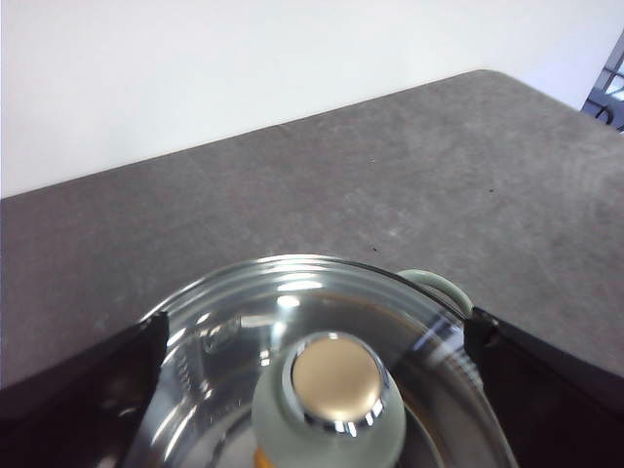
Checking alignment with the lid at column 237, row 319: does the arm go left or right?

left

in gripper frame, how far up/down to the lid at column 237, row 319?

down 8.6 cm

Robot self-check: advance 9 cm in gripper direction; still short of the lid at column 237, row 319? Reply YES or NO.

YES

